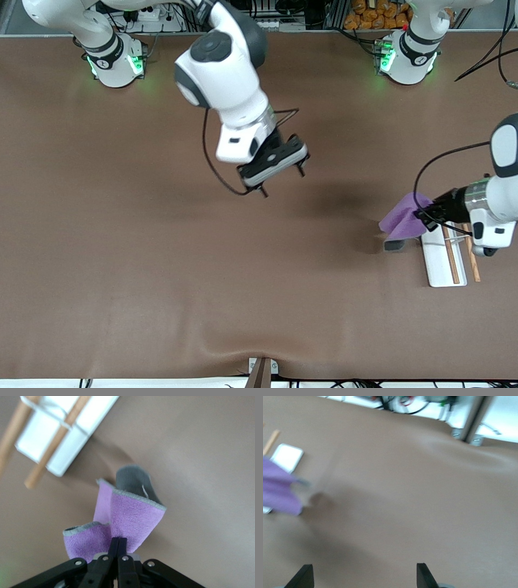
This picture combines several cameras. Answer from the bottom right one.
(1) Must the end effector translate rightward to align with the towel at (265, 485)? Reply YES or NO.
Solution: NO
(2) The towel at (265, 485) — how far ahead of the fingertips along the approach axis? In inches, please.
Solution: Still 9.0 in.
